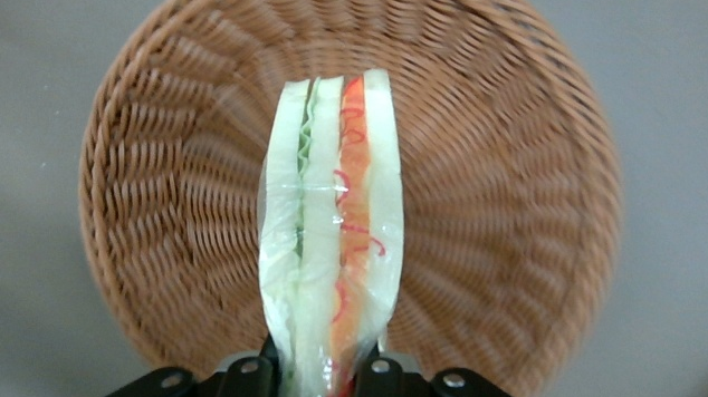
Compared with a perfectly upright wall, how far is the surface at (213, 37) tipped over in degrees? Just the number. 29
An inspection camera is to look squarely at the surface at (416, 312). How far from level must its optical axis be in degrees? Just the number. 88
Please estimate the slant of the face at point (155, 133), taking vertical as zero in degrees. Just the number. 30
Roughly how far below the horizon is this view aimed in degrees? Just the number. 77
